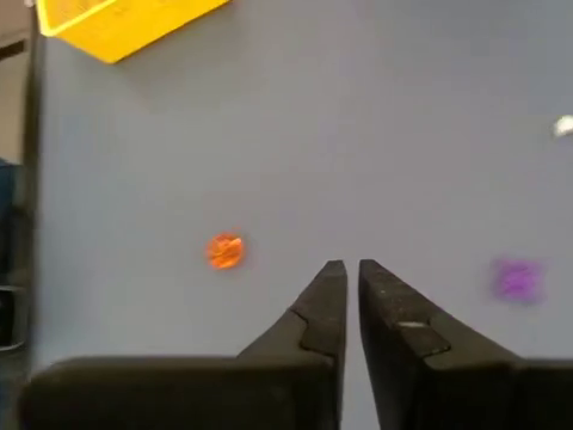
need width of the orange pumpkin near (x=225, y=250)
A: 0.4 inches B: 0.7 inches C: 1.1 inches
C
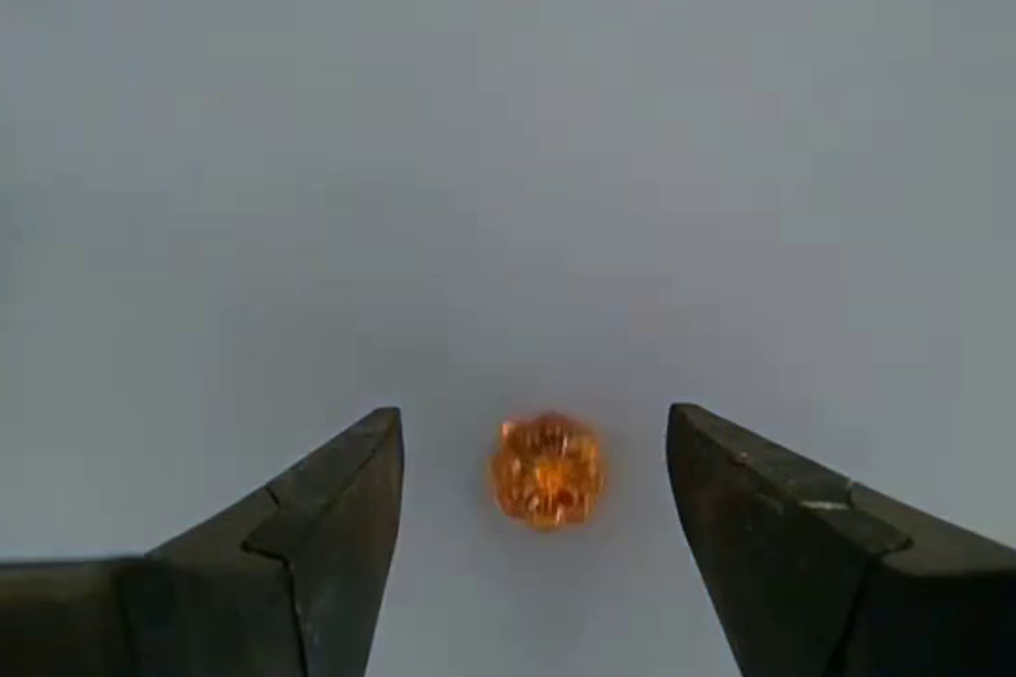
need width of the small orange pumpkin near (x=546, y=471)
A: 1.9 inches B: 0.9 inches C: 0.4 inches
B
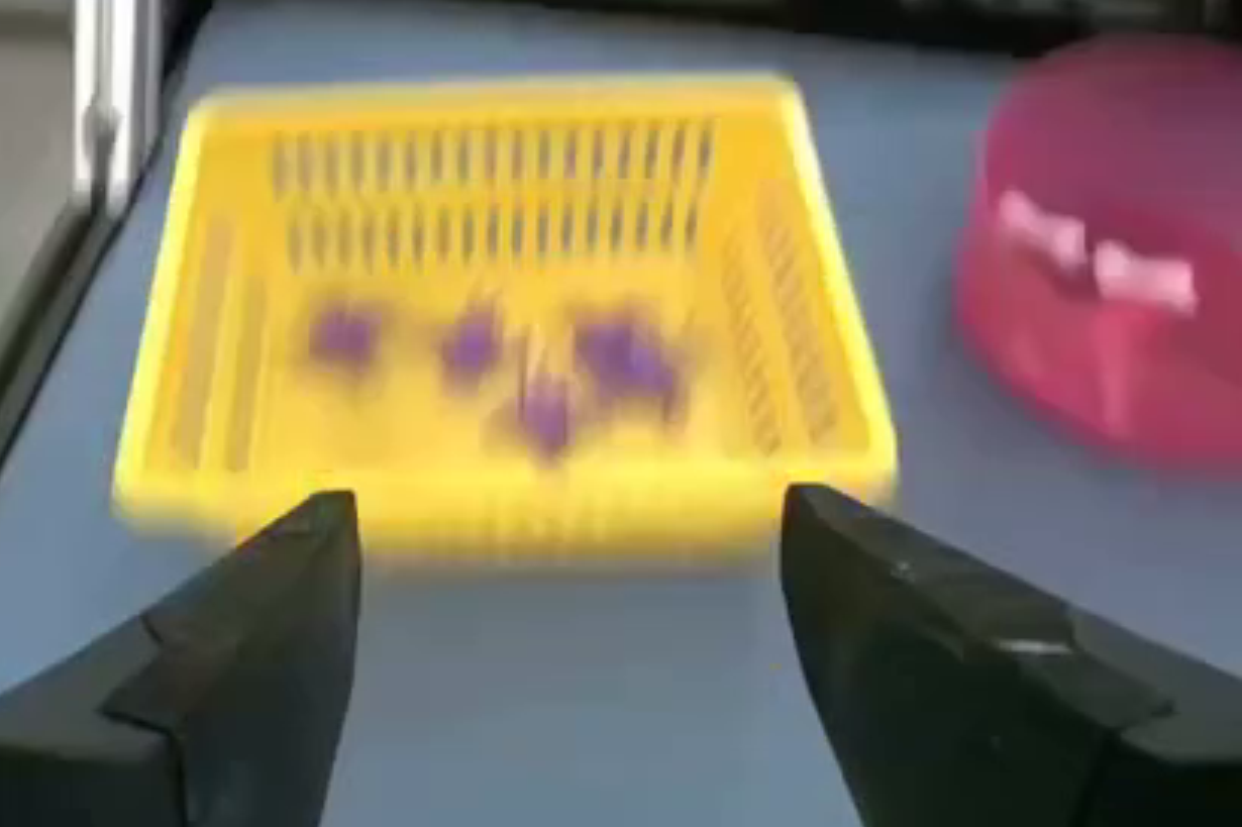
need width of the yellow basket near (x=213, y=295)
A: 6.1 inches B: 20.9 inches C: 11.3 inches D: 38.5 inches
A
